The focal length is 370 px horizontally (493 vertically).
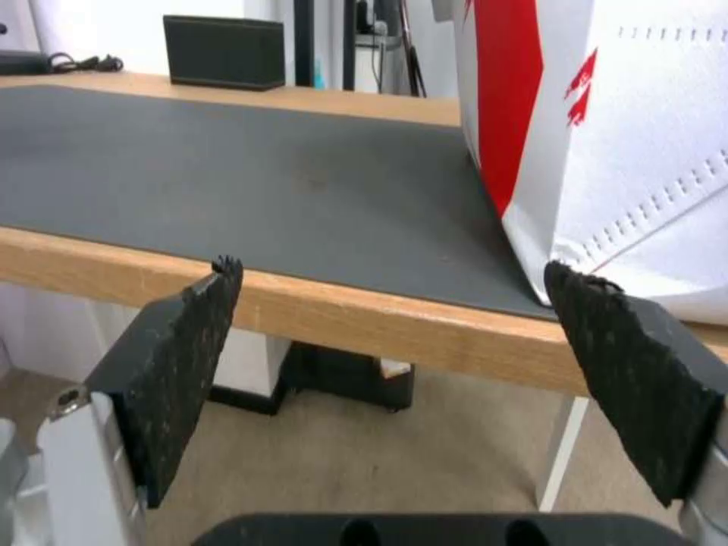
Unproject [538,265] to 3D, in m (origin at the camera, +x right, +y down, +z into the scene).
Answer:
(0.097, -0.004, 0.210)

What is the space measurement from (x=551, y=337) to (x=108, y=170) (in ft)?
1.298

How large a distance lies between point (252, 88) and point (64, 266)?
55.5cm

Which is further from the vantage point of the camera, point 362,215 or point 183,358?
point 362,215

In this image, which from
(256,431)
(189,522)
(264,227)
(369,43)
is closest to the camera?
(264,227)

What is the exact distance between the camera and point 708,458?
0.075 meters

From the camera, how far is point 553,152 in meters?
0.192

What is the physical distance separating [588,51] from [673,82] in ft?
0.125

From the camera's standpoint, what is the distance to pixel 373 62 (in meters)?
1.868

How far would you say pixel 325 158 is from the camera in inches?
16.18

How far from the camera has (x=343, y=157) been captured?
0.419m

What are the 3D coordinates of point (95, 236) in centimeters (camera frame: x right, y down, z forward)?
(-19.3, -2.0, 26.1)

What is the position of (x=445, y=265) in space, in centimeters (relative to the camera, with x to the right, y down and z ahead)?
(5.3, -0.5, 24.8)

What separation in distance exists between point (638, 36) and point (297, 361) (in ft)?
4.061

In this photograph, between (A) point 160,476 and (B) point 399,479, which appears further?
(B) point 399,479

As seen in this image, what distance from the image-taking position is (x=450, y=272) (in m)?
0.240

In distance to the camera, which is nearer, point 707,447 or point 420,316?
point 707,447

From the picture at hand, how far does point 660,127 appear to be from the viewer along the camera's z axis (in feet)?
0.570

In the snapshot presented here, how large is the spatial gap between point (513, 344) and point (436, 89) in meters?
2.940

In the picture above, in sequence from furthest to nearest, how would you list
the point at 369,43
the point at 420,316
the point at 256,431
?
1. the point at 369,43
2. the point at 256,431
3. the point at 420,316

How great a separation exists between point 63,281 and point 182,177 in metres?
0.123

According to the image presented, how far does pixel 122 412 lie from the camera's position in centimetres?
7.6

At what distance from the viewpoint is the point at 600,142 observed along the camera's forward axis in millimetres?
182
